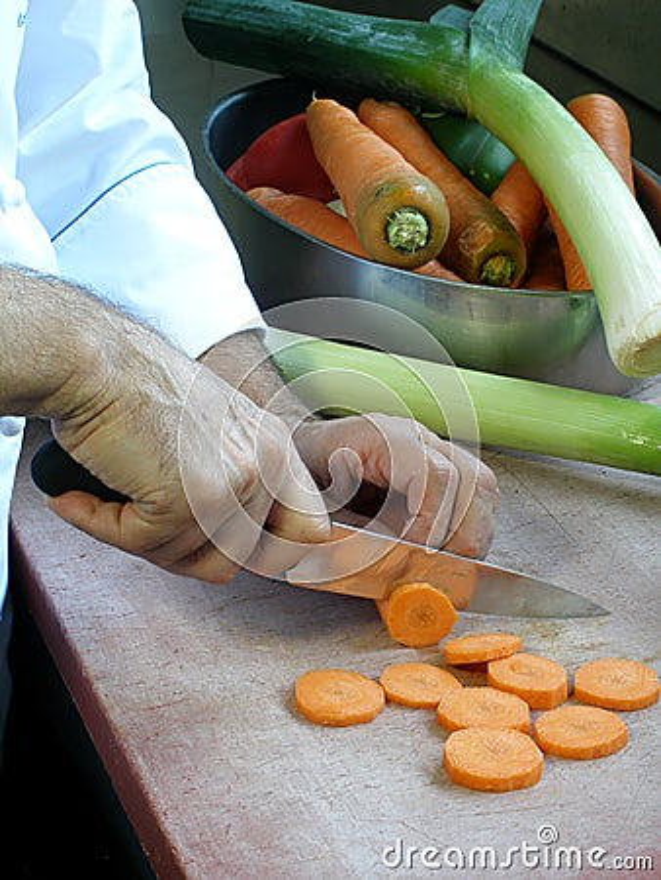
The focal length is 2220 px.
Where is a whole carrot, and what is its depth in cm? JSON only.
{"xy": [327, 225], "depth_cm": 132.7}
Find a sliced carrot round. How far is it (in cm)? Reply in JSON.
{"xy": [493, 759], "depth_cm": 102.0}
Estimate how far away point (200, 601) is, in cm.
112.5
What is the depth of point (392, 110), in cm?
138.6
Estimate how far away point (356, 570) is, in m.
1.095
